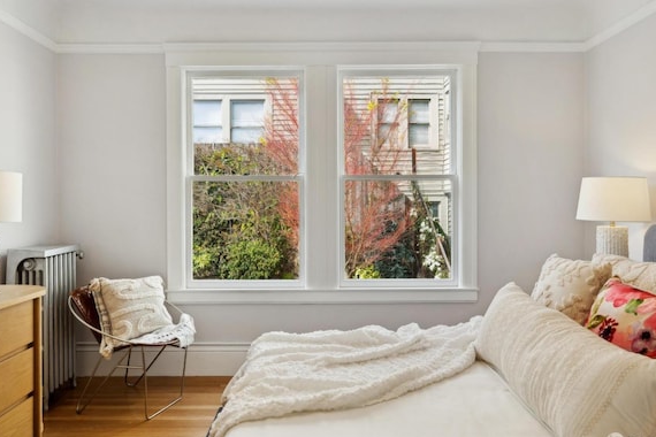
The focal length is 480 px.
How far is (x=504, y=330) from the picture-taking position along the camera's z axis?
196cm

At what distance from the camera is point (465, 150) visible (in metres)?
3.56

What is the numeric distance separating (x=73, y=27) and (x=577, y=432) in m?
3.88

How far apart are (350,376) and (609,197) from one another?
6.22ft

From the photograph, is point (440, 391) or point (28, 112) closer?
point (440, 391)

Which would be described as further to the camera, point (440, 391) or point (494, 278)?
point (494, 278)

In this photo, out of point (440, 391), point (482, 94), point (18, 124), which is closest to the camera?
point (440, 391)

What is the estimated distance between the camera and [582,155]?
360 cm

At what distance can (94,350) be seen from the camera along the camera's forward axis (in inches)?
138

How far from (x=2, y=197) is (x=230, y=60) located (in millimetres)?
1879

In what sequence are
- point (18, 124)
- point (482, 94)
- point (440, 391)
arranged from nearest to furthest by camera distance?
point (440, 391), point (18, 124), point (482, 94)

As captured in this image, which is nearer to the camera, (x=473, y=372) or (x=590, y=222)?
(x=473, y=372)

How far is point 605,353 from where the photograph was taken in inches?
55.5

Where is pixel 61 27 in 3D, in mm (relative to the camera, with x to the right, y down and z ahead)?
(-1973, -1419, 3435)

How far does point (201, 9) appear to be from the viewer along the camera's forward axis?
3456 mm

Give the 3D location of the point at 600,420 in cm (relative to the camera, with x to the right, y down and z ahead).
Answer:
(72, 54, 130)

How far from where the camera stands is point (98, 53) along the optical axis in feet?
11.4

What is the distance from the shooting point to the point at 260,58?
3.49 meters

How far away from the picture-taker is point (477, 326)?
8.20 feet

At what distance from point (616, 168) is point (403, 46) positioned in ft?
5.53

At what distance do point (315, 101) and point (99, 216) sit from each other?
1.83 metres

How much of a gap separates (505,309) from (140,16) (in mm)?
3188

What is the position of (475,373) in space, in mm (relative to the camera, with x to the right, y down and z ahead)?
(617, 646, 2017)
